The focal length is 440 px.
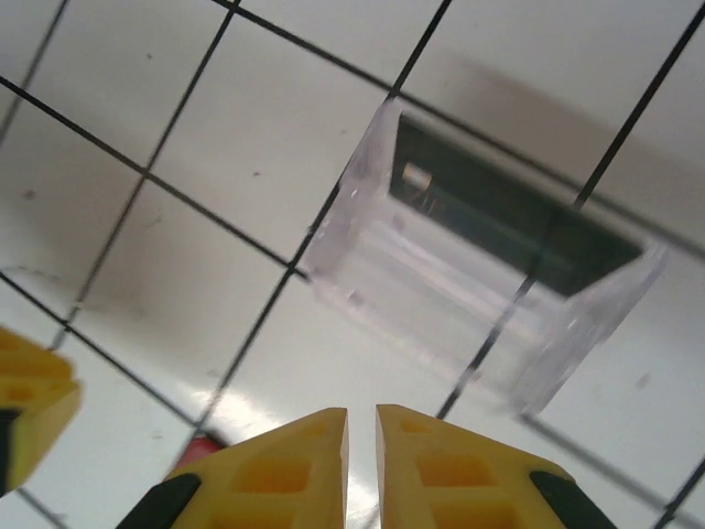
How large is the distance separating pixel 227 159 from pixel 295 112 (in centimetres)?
4.3

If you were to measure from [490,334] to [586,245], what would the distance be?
0.071m

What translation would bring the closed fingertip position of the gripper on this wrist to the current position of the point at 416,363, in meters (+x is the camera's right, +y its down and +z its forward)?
(0.029, 0.010, 0.113)

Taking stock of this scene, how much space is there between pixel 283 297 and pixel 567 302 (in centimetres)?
13.3

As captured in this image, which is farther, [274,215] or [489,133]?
[274,215]

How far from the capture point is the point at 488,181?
0.467ft

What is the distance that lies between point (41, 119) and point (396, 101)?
0.209 metres

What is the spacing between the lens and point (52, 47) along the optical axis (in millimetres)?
252

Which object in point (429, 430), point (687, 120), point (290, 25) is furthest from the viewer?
point (290, 25)

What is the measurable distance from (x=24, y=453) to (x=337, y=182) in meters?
0.167

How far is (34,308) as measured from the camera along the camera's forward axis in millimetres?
253

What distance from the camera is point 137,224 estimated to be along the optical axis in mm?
239

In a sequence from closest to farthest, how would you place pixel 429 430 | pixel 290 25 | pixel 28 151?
pixel 429 430 < pixel 290 25 < pixel 28 151

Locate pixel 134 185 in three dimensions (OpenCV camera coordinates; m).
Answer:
(-0.120, -0.046, 0.239)

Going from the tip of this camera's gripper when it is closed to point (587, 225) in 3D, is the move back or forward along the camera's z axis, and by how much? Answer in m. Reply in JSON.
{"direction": "forward", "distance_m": 0.037}

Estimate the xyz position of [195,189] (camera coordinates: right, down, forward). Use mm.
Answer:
(-84, -43, 231)

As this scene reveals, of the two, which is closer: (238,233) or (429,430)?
(429,430)

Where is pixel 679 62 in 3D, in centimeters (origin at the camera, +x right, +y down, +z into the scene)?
(13.9, -8.8, 18.3)

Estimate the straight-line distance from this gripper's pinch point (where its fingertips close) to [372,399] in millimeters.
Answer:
121

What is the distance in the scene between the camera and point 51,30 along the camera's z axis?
0.253 m

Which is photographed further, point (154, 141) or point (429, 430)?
point (154, 141)

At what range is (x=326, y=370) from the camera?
0.216 m

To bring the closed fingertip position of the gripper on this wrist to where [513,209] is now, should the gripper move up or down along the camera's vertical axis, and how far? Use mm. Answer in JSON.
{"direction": "up", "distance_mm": 55}

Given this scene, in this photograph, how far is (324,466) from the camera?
6.5 cm

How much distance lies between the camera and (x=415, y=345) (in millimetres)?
206

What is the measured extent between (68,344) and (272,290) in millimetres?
129

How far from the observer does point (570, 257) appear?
0.153m
